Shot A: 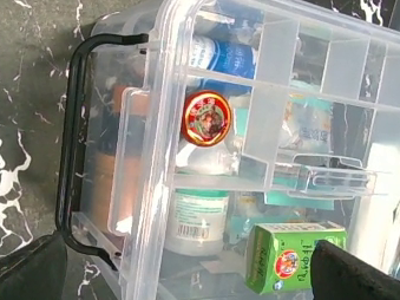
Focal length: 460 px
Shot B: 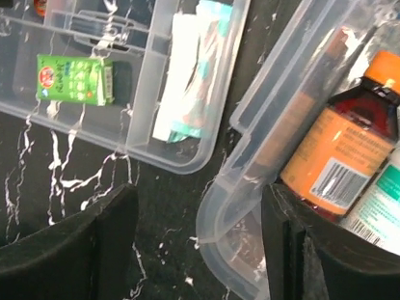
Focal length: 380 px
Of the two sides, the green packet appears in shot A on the right.
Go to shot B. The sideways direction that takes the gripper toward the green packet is left.
